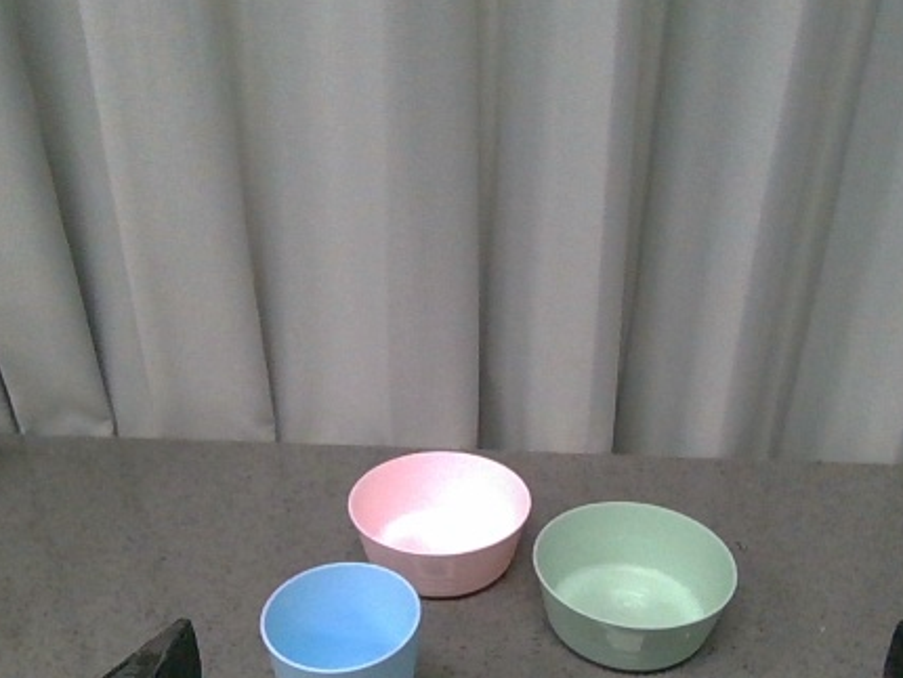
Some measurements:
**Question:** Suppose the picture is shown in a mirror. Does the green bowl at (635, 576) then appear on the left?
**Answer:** yes

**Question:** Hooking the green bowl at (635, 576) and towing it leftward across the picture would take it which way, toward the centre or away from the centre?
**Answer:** toward the centre

